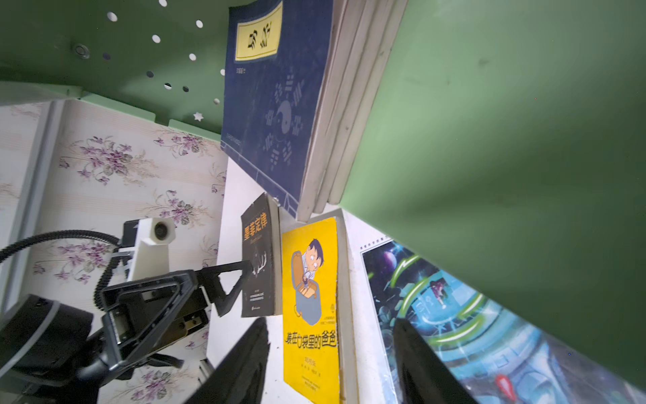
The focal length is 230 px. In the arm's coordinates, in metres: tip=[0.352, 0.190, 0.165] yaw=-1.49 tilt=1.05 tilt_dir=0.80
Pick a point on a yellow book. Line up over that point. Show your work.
Yellow book: at (310, 247)
Where the gripper would land: (457, 293)
Offset right in the picture ≈ -0.191 m
Offset up in the picture ≈ 0.044 m
Picture right, in the arm's axes = (cos(yaw), sin(yaw)) = (cos(-1.49), sin(-1.49)) = (0.081, -0.997)
Picture up, in the arm's axes = (-sin(yaw), cos(yaw)) = (0.997, 0.081)
Move = offset right × picture right + offset up × picture up = -0.191 × (0.081, -0.997) + 0.044 × (0.997, 0.081) = (0.028, 0.194) m
Goal = tip + move = (0.352, 0.190) + (0.028, 0.194) = (0.380, 0.384) m
Length of the move = √(0.028² + 0.194²) = 0.196 m
Lined up to begin with (within 0.02 m)? 0.196 ≥ 0.02, so no
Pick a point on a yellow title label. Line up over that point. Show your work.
Yellow title label: at (259, 32)
Where the gripper would land: (457, 293)
Offset right in the picture ≈ -0.070 m
Offset up in the picture ≈ 0.197 m
Picture right, in the arm's axes = (cos(yaw), sin(yaw)) = (cos(-1.49), sin(-1.49)) = (0.081, -0.997)
Picture up, in the arm's axes = (-sin(yaw), cos(yaw)) = (0.997, 0.081)
Move = offset right × picture right + offset up × picture up = -0.070 × (0.081, -0.997) + 0.197 × (0.997, 0.081) = (0.191, 0.086) m
Goal = tip + move = (0.352, 0.190) + (0.191, 0.086) = (0.543, 0.276) m
Length of the move = √(0.191² + 0.086²) = 0.209 m
Lined up to begin with (within 0.02 m)? 0.209 ≥ 0.02, so no
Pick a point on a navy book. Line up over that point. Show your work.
Navy book: at (279, 32)
Where the gripper would land: (457, 293)
Offset right in the picture ≈ -0.036 m
Offset up in the picture ≈ 0.168 m
Picture right, in the arm's axes = (cos(yaw), sin(yaw)) = (cos(-1.49), sin(-1.49)) = (0.081, -0.997)
Picture up, in the arm's axes = (-sin(yaw), cos(yaw)) = (0.997, 0.081)
Move = offset right × picture right + offset up × picture up = -0.036 × (0.081, -0.997) + 0.168 × (0.997, 0.081) = (0.165, 0.050) m
Goal = tip + move = (0.352, 0.190) + (0.165, 0.050) = (0.517, 0.240) m
Length of the move = √(0.165² + 0.050²) = 0.172 m
Lined up to begin with (within 0.02 m)? 0.172 ≥ 0.02, so no
